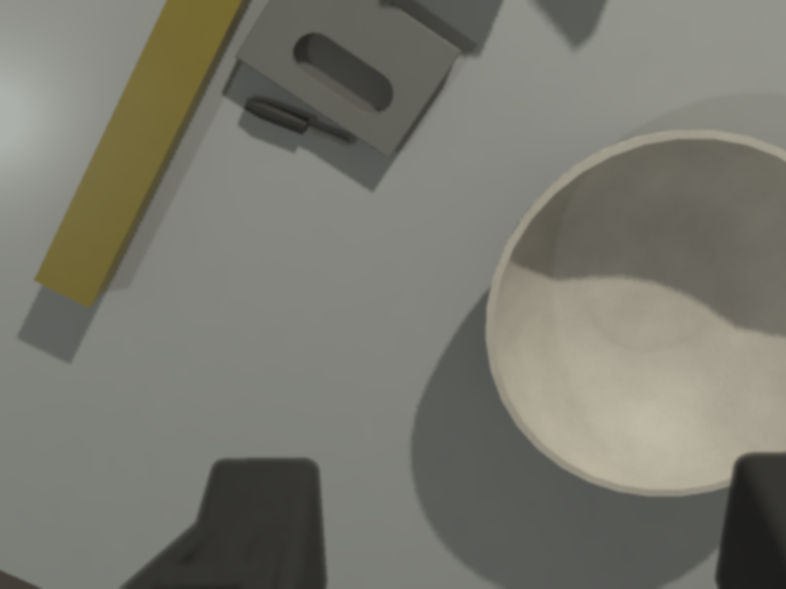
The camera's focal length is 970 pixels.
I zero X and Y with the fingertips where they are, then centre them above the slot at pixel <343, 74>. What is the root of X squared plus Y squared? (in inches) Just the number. 1.5
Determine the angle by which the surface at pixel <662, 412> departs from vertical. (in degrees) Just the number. 47
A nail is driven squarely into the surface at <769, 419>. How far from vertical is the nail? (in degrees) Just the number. 65
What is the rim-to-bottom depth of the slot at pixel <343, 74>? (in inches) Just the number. 0.3
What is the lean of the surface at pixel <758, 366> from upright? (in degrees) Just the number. 47
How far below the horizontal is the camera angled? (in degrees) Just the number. 71
